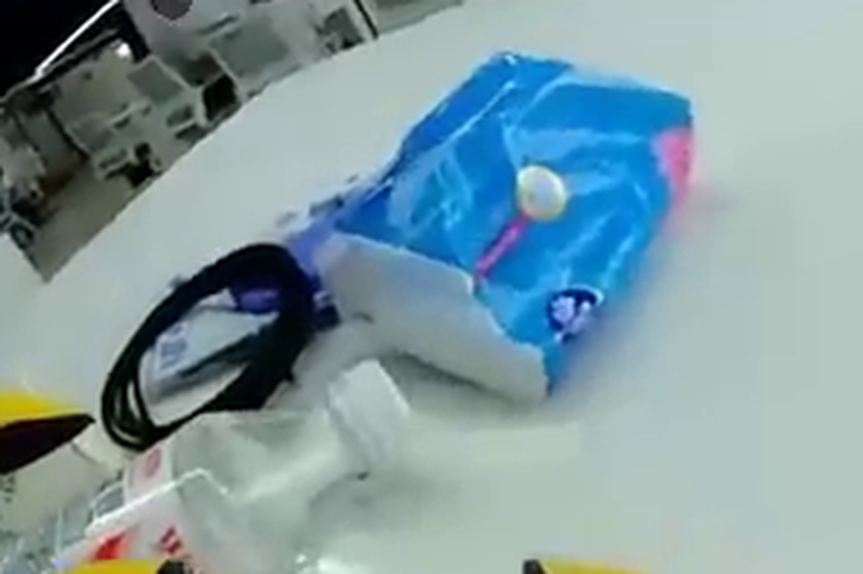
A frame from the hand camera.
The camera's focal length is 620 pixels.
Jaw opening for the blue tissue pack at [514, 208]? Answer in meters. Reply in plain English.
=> Probably around 0.095 metres.
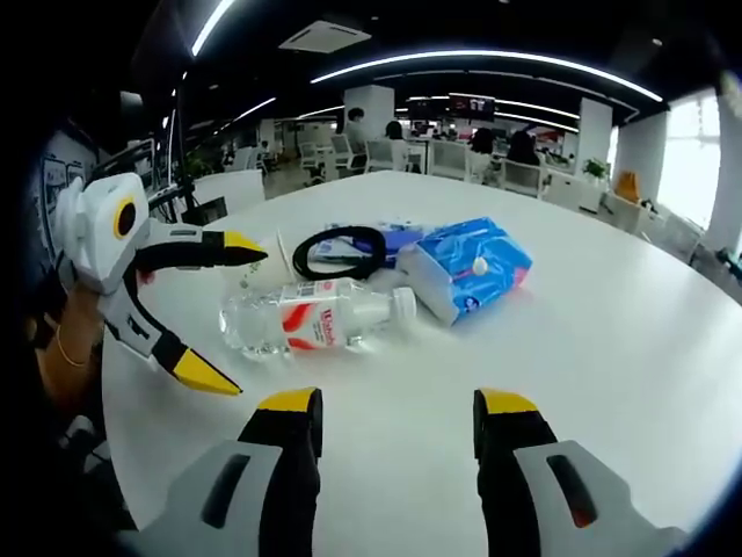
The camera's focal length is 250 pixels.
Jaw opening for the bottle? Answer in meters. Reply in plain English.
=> Probably around 0.060 metres.
